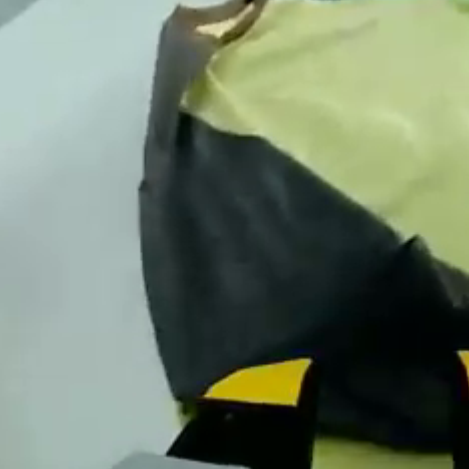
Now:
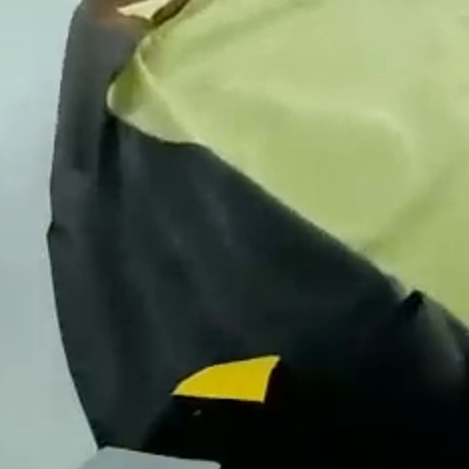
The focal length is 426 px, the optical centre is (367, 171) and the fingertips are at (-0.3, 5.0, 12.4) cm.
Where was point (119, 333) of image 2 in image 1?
[193, 261]
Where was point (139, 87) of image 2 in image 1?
[208, 91]
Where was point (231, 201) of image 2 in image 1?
[285, 175]
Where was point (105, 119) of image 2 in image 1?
[179, 114]
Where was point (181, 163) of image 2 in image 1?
[245, 149]
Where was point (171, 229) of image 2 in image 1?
[236, 193]
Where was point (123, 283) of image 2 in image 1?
[196, 228]
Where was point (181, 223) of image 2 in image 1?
[245, 189]
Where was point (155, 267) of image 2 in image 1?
[223, 218]
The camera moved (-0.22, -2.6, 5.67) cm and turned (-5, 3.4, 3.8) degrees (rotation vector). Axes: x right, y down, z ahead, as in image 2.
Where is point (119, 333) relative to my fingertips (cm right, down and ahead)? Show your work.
Match in image 1: (193, 261)
Lens distortion: too large to triangulate
Depth ≈ 13.4 cm
Right of the camera ≈ -9.5 cm
Down from the camera ≈ 6.2 cm
Offset = (right, down, depth) - fingertips = (-9.5, 6.2, 13.4) - (-0.3, 5.0, 12.4) = (-9.2, 1.2, 1.0) cm
Between the fingers? no
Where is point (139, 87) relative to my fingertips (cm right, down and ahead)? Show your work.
Match in image 1: (208, 91)
Lens distortion: too large to triangulate
Depth ≈ 22.4 cm
Right of the camera ≈ -13.6 cm
Down from the camera ≈ -5.0 cm
Offset = (right, down, depth) - fingertips = (-13.6, -5.0, 22.4) - (-0.3, 5.0, 12.4) = (-13.3, -10.0, 10.0) cm
Between the fingers? no
